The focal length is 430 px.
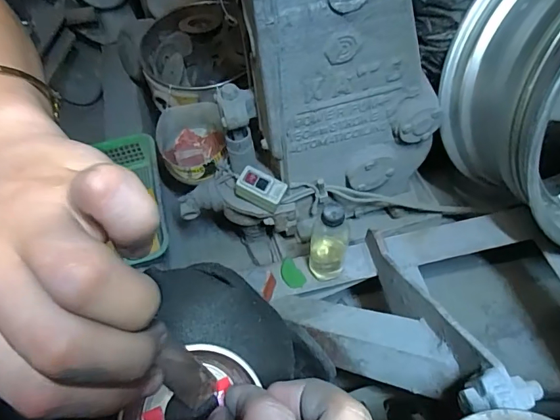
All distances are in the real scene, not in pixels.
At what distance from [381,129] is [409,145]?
8.1 cm

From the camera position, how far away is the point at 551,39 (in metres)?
0.537

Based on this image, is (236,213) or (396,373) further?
(236,213)

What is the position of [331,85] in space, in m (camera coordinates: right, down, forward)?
(0.074, -0.179, 0.609)

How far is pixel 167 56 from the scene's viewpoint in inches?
37.69

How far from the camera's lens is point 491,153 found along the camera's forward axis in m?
0.699

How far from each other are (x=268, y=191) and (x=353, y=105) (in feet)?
0.657

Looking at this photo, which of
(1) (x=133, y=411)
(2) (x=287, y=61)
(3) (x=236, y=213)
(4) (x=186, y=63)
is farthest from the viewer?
(4) (x=186, y=63)

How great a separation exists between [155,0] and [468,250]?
904mm

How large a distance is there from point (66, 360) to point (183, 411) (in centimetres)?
9.9

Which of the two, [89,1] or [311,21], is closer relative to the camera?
[311,21]

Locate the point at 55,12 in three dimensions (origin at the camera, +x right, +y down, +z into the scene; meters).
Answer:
(-0.563, -0.495, 1.073)

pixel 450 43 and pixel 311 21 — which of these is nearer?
pixel 311 21

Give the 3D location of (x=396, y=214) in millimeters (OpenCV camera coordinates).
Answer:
(240, 9, 878)

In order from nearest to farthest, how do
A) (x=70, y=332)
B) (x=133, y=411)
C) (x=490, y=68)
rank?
(x=70, y=332)
(x=133, y=411)
(x=490, y=68)

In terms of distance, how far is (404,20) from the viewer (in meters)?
0.553

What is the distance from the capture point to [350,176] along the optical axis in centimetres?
76.6

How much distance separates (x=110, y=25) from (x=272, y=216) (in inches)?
28.93

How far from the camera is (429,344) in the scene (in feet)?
1.664

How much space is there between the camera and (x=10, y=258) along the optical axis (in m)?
0.134

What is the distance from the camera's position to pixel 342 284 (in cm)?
70.8

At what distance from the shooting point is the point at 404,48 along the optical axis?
1.927 feet

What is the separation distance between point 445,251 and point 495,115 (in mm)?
230
